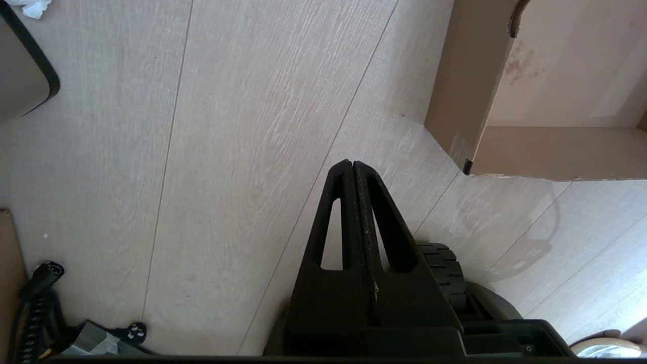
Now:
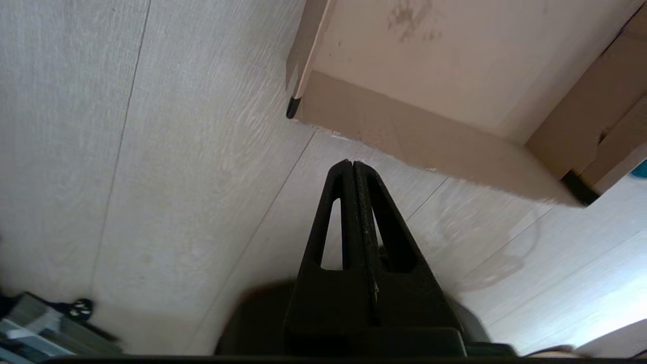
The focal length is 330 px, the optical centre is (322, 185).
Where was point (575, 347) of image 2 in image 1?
[621, 331]
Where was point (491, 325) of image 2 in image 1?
[528, 314]
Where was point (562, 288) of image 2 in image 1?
[595, 268]
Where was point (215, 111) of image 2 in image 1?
[245, 132]
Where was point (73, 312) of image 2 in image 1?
[130, 335]
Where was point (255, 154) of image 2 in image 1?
[282, 167]
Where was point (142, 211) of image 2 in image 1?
[185, 232]
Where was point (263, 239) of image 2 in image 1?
[296, 247]
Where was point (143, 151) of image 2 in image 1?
[184, 176]
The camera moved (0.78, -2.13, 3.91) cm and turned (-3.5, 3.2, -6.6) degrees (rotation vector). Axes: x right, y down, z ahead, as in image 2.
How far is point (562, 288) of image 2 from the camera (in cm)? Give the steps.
In image 1: (595, 268)
Lens distortion: small
With the camera's turn undone = (595, 268) rotated by (3.5, -3.2, 6.6) degrees = (552, 272)
Shift in y = 272 - 288 = -16 px
Pixels from centre = 272 - 185 = 87 px
Depth = (focal length * move down - pixels from centre * move ahead) / shift = (330 * (-2.13) - 87 * 3.91) / (-16) = (-702.9 - 340.17) / (-16) = -1043.07 / (-16) = 65.2 cm
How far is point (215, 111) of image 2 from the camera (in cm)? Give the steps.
In image 1: (245, 132)
Lens distortion: small
With the camera's turn undone = (245, 132) rotated by (3.5, -3.2, 6.6) degrees = (232, 100)
Shift in x = 232 - 215 = 17 px
Pixels from centre = 232 - 322 = -90 px
Depth = (focal length * move right - pixels from centre * move ahead) / shift = (330 * 0.78 - (-90) * 3.91) / 17 = (257.4 - (-351.9)) / 17 = 609.3 / 17 = 35.8 cm
